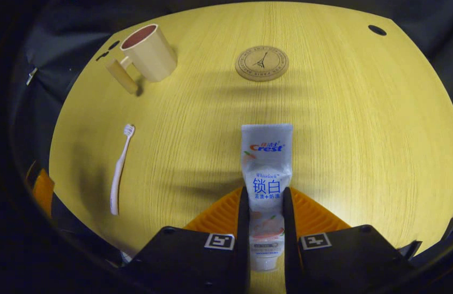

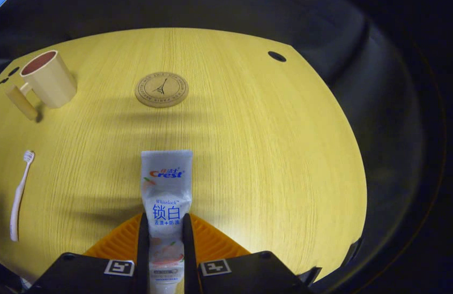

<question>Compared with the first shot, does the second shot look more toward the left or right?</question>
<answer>right</answer>
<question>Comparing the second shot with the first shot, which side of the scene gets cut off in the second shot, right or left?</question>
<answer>left</answer>
